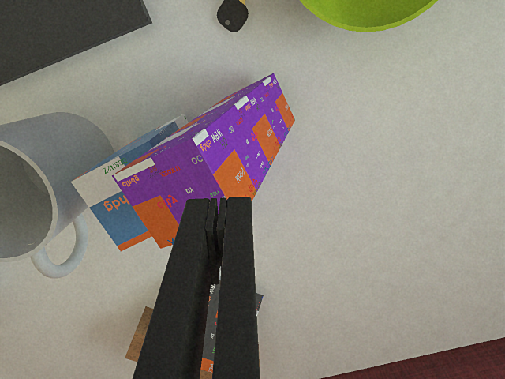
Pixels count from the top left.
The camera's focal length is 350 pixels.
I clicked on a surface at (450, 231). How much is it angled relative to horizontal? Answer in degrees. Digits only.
0
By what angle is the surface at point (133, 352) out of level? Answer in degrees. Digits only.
0
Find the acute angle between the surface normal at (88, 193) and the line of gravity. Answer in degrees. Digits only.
0
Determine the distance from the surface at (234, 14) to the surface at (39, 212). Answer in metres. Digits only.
0.226
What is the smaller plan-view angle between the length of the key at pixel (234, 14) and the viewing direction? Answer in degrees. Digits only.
40
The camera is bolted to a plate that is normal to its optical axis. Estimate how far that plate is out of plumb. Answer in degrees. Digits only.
71
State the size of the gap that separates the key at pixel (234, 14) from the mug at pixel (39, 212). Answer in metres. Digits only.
0.135
